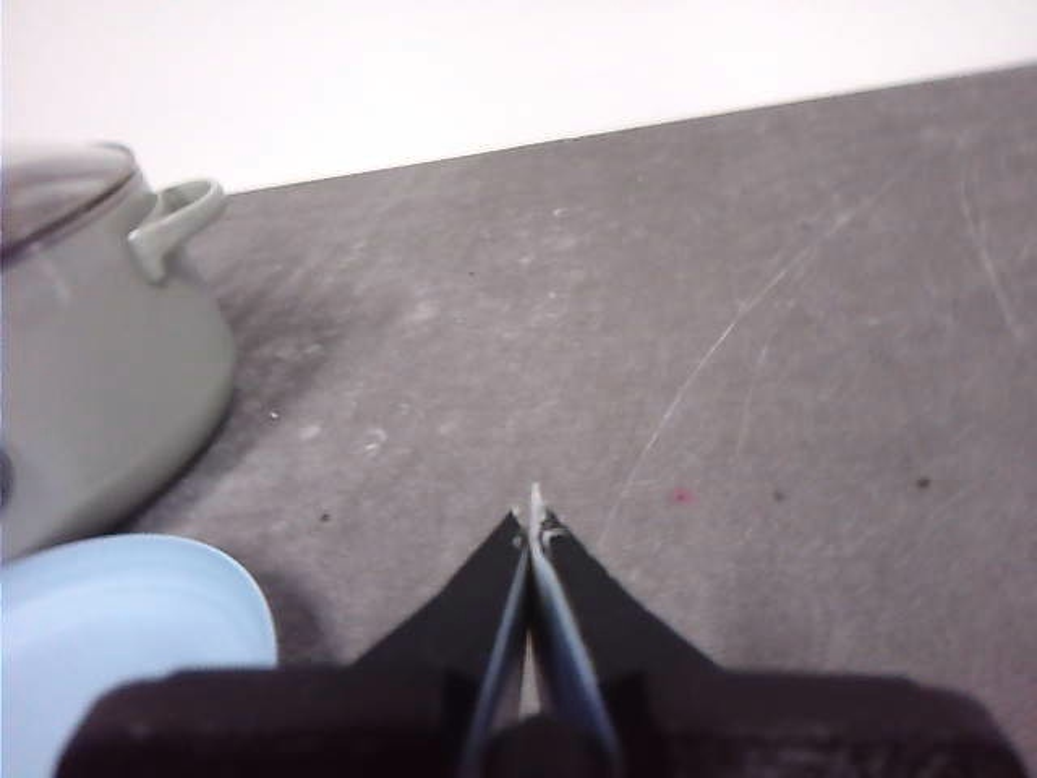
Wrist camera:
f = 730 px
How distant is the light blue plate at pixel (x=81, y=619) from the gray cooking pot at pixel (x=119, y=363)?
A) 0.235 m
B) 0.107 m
B)
